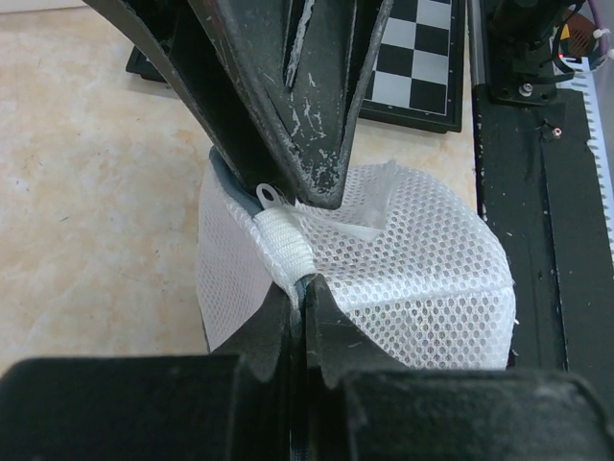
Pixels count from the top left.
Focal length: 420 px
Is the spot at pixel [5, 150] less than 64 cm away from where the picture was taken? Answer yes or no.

Yes

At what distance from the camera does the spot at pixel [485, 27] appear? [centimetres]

Around 45 cm

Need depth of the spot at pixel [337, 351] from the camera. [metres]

Around 0.08 m

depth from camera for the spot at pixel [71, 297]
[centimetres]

Around 33 cm

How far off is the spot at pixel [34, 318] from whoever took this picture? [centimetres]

Around 32 cm

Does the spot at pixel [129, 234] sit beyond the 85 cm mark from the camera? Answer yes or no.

No

